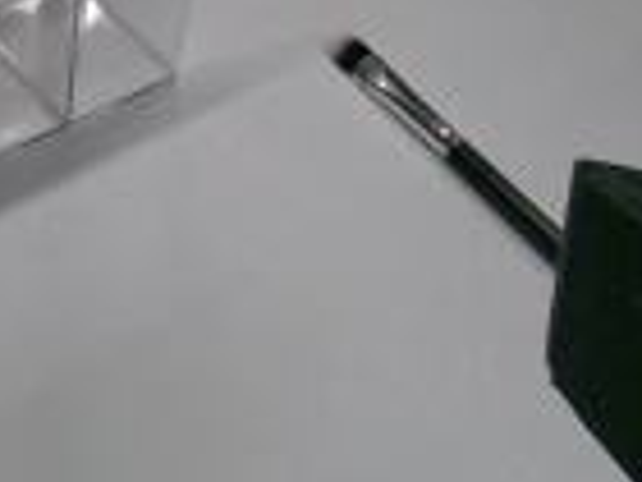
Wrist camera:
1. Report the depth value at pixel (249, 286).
About 251 mm
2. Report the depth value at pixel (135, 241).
About 252 mm
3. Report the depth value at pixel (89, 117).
About 275 mm
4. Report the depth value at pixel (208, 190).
About 268 mm
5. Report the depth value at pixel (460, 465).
About 235 mm
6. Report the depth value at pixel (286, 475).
About 222 mm
